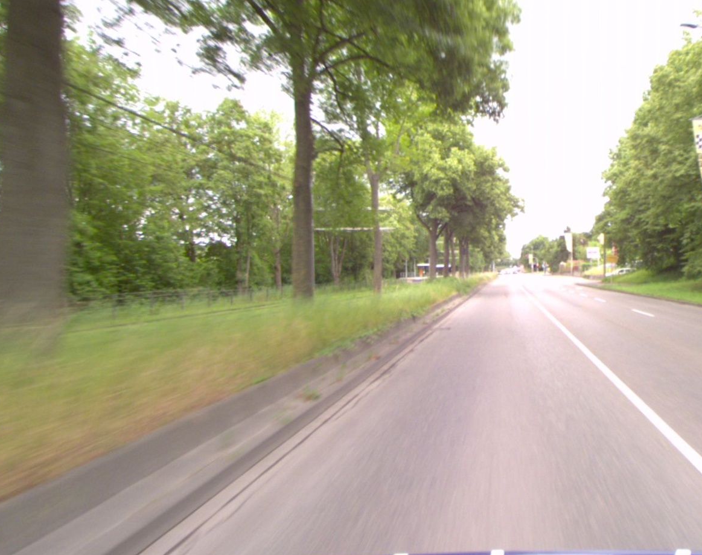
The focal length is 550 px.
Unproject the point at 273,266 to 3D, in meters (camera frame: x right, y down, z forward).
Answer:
(-6.02, -1.01, 51.34)

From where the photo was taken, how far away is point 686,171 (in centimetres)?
2328

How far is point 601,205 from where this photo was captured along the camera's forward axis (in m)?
52.2

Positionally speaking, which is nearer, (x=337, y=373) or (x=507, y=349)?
(x=337, y=373)

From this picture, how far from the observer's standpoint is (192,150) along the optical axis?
39.4 m

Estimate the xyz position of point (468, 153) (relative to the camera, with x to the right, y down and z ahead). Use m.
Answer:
(7.09, -7.40, 31.97)

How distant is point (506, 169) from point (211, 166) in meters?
19.3

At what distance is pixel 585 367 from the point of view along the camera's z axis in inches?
347

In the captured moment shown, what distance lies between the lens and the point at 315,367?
26.2ft

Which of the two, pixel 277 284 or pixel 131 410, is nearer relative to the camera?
pixel 131 410

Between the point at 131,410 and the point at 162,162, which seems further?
the point at 162,162

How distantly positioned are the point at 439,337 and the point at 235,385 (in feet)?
25.9

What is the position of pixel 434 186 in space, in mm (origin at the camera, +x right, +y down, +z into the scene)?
(4948, -5199, 31284)

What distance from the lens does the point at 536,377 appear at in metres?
8.42

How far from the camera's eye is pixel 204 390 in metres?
5.76

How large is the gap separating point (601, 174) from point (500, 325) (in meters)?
44.2

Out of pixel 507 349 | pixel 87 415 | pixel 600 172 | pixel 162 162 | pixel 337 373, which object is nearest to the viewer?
pixel 87 415

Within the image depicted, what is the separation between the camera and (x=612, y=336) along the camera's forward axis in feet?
40.9

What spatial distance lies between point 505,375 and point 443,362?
1.85 m

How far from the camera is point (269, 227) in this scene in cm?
4004

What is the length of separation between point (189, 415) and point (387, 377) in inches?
170

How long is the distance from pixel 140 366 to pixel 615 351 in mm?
8664

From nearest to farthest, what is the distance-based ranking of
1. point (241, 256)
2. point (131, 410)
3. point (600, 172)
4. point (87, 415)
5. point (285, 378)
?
1. point (87, 415)
2. point (131, 410)
3. point (285, 378)
4. point (241, 256)
5. point (600, 172)
